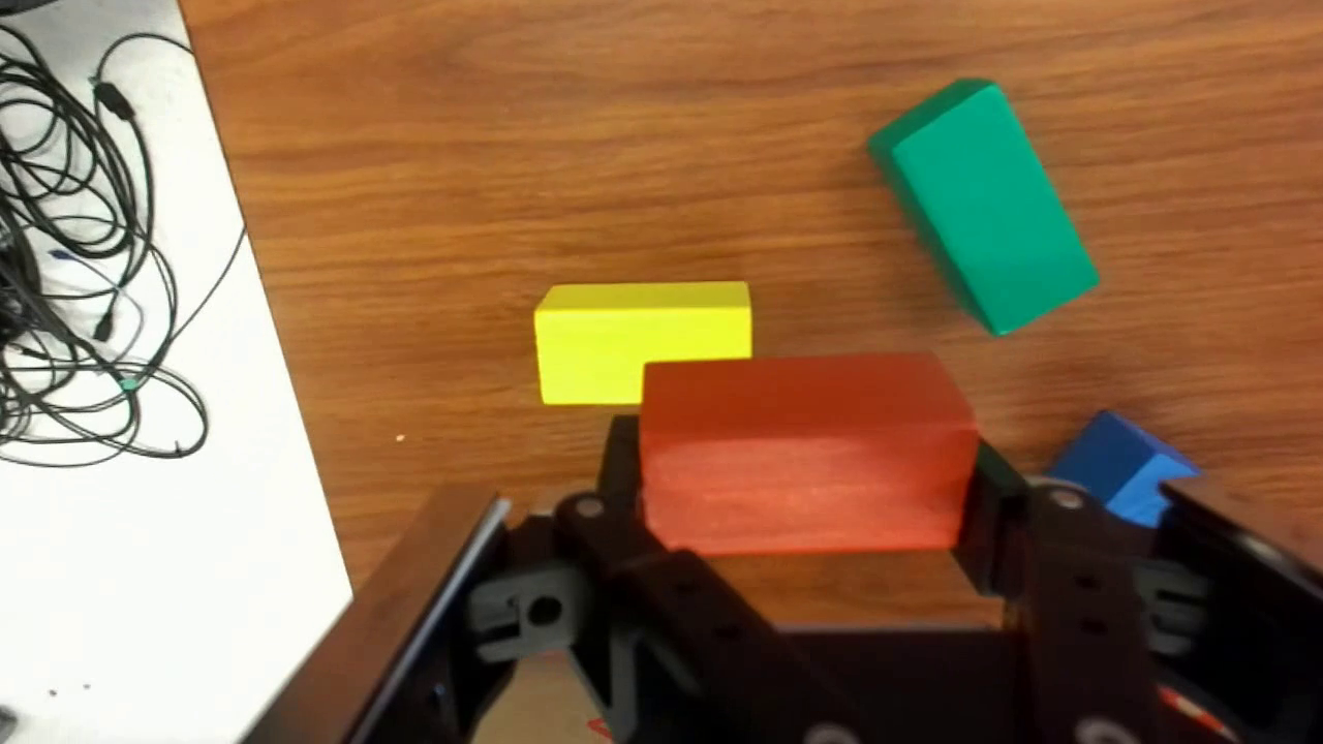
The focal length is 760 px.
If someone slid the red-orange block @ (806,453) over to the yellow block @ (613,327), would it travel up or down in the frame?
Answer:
up
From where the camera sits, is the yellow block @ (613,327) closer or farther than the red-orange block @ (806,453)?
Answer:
farther
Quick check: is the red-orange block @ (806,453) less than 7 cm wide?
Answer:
Yes.
